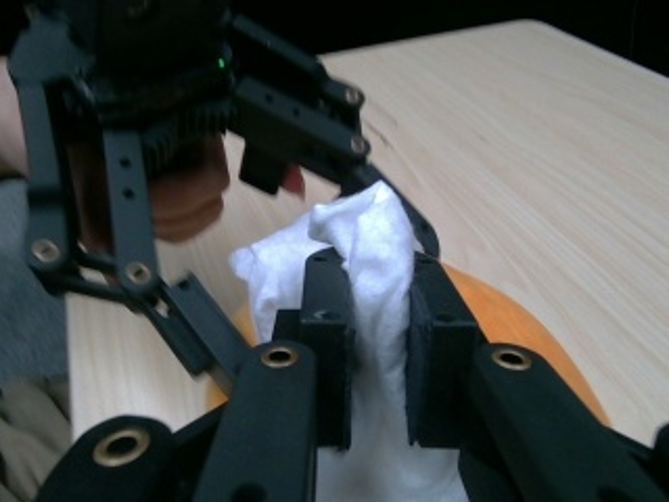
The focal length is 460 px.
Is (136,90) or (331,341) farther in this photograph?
(136,90)

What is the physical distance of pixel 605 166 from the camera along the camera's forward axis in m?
0.37

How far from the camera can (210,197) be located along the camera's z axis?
0.617ft

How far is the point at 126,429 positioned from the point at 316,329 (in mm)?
30

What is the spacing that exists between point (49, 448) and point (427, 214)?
11.85 inches

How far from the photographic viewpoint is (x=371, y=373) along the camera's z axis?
3.44 inches

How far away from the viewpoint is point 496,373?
65 mm

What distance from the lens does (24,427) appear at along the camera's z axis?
1.025 feet

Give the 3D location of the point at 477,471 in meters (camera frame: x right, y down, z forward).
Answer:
(0.021, 0.033, 0.068)

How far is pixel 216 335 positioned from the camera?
0.382 ft

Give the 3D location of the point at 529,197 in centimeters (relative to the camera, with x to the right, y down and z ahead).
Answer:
(14.4, -3.9, 33.8)

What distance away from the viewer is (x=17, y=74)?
0.13 m

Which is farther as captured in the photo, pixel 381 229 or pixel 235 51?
pixel 235 51

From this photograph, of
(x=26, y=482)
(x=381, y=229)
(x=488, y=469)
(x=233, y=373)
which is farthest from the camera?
(x=26, y=482)

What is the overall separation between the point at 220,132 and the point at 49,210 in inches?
2.46

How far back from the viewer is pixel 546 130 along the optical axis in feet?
1.33

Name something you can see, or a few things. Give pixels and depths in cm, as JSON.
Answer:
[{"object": "white wipe", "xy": [373, 260], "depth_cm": 8.7}]

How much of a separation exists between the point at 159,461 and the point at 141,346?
21.0 cm
